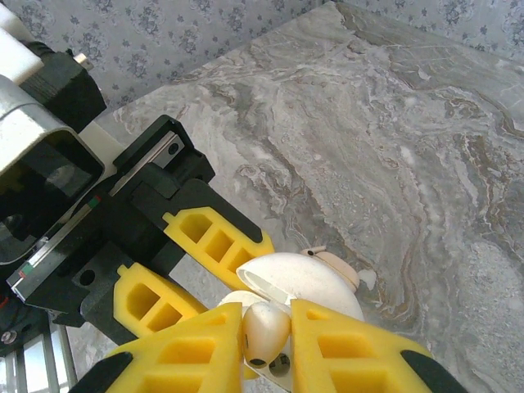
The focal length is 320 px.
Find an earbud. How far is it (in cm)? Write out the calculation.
Position in the image: (266, 325)
Endpoints: (266, 302), (266, 365)
Size in the image = 365 - 302 = 63 px
Real size: about 1.7 cm
Distance from the camera = focal length * real size / size in the image = 320 * 1.7 / 63 = 8.6 cm
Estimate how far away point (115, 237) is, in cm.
13.4
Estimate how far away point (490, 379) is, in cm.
25.5
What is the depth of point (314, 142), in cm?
45.4
